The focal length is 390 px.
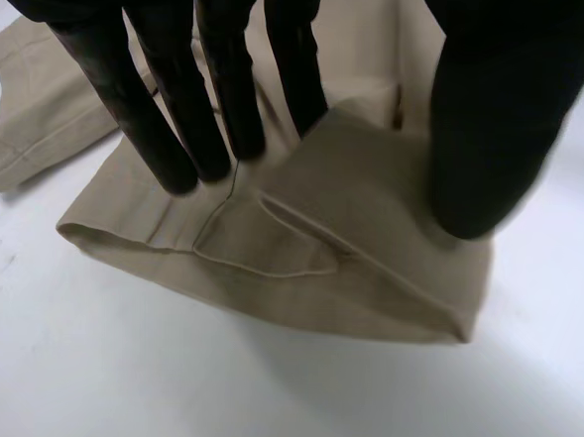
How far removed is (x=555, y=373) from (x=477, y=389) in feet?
0.09

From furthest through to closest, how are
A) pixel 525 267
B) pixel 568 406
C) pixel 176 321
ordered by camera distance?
pixel 176 321
pixel 525 267
pixel 568 406

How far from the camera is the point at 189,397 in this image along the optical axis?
169mm

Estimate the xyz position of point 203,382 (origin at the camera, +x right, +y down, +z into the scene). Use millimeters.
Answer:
(-39, 72, 170)

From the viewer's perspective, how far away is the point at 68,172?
0.26 m

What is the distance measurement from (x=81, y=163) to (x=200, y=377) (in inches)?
7.02

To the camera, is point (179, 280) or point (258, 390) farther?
point (179, 280)

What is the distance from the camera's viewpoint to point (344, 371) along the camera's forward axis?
0.518 ft

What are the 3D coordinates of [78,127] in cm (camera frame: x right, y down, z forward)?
(-14.8, -6.3, 26.8)

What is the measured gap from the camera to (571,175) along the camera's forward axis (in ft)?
0.57

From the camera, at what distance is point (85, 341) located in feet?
0.64

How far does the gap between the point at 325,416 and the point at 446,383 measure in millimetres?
48

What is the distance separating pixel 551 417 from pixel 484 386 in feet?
0.07

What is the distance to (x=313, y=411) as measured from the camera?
0.504 feet

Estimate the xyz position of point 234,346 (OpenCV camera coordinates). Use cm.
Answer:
(-2.6, 5.8, 17.4)

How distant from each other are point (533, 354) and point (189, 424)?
0.14 m

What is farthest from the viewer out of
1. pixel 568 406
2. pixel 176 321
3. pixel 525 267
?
pixel 176 321

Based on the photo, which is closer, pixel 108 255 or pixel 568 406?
pixel 568 406

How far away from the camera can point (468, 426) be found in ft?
0.46

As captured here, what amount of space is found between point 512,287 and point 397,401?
65 mm

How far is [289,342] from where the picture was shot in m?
0.17

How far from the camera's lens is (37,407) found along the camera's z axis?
0.18 m

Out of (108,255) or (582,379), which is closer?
(582,379)
